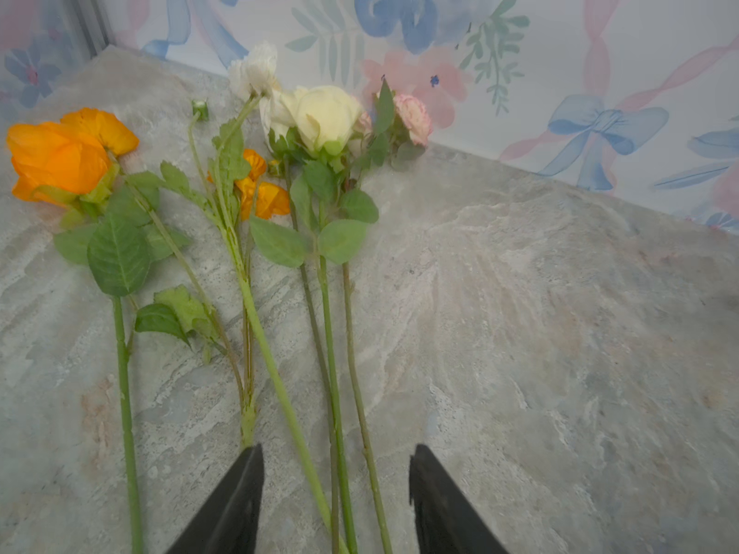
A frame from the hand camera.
Query: What depth does the camera see the green stem seen at <323, 273> at? Use meters.
Result: 0.251
Query: For my lab report, what is the width of the matte serrated leaf seen at <117, 245>? Use meters.
Result: 0.047
Query: I'd like to know which is nearer the camera: the matte serrated leaf seen at <117, 245> or the pink ruffled flower seen at <409, 106>.
Result: matte serrated leaf
